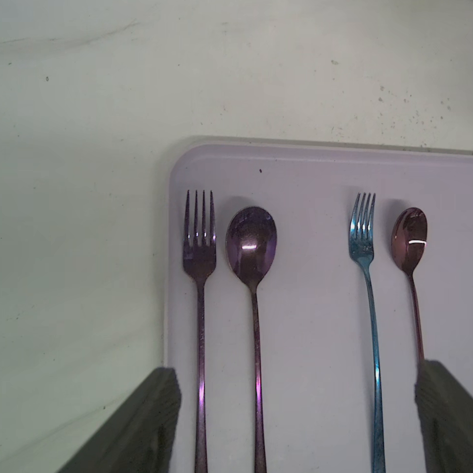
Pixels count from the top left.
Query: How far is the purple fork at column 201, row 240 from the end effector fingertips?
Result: The separation between the fingertips and the purple fork at column 201, row 240 measures 6.2 in.
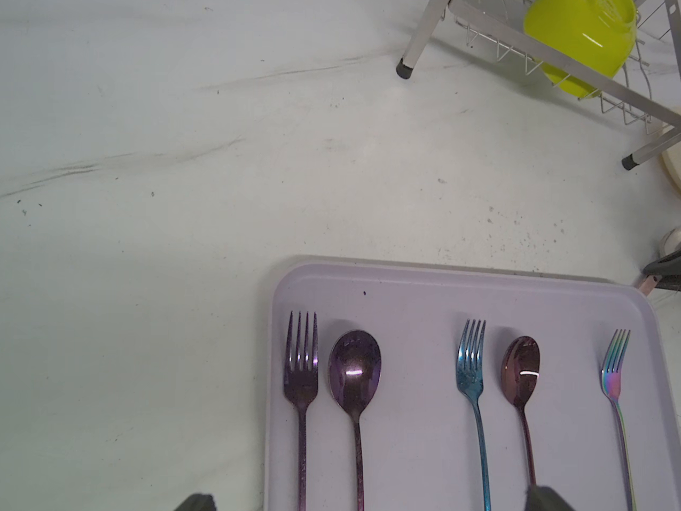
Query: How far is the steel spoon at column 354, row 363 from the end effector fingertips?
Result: The separation between the fingertips and the steel spoon at column 354, row 363 measures 6.0 in.
